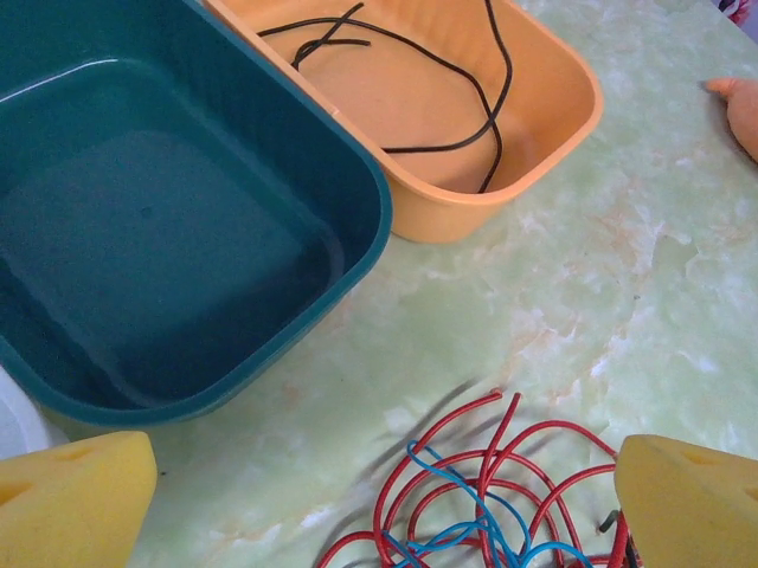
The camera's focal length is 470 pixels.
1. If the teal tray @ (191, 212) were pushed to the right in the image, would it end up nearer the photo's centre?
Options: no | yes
yes
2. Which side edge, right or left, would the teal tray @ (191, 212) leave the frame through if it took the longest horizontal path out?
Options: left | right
right
